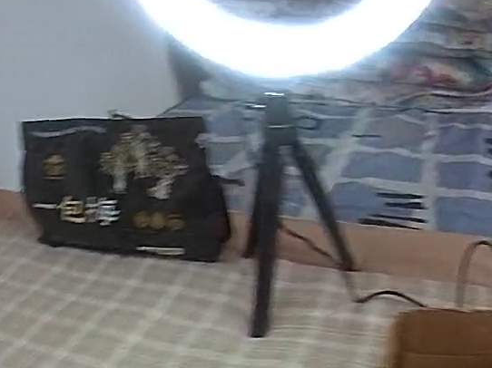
**Question:** Assuming grippers parked at each side edge of the image and the closer one picks things up, will the right gripper pick up the black snack bag at pixel [127, 187]?
A. no
B. yes
**Answer:** A

**Question:** To slip past the black snack bag at pixel [127, 187] without contact, should the gripper travel along the right or left part of the frame?
A. left
B. right
**Answer:** B

